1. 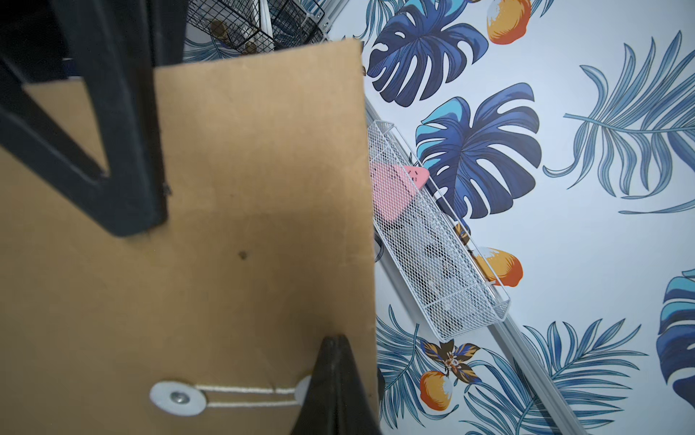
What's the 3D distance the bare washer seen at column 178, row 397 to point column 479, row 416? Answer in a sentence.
The distance is about 64.1 cm.
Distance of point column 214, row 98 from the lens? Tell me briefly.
Depth: 6.7 cm.
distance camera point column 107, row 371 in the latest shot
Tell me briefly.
Estimated at 10.1 cm.
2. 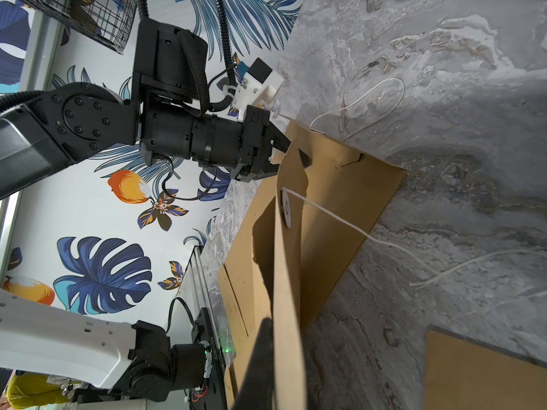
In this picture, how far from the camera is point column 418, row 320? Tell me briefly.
Maybe 17.7 cm.
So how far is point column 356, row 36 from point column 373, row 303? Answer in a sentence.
My estimate is 33.2 cm.
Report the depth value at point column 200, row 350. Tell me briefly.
Approximately 41.6 cm.
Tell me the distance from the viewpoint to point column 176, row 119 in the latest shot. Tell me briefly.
Depth: 24.6 cm.
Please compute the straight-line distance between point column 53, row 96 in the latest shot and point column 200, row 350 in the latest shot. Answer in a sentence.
The distance is about 39.9 cm.
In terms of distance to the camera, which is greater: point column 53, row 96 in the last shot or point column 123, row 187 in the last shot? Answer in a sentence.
My answer is point column 123, row 187 in the last shot.
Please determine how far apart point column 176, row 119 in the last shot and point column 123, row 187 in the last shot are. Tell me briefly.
Around 38.6 cm, point to point.
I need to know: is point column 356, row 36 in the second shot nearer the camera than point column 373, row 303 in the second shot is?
no
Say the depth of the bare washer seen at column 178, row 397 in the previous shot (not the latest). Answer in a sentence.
It's roughly 10.2 cm from the lens.
